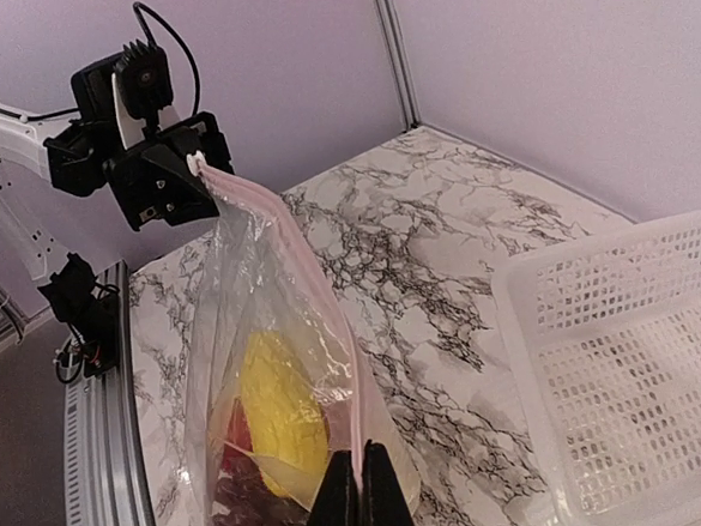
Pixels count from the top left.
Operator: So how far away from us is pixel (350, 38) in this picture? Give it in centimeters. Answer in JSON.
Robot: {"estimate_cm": 79.3}
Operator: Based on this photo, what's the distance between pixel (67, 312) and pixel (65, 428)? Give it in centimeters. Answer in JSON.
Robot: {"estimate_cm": 17.8}
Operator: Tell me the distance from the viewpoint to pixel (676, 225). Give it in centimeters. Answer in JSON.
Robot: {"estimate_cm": 32.9}
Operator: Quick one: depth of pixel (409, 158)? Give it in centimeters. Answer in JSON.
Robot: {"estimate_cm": 77.6}
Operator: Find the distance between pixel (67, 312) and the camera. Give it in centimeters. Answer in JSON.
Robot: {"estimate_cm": 53.2}
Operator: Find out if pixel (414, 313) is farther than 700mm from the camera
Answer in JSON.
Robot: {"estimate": false}
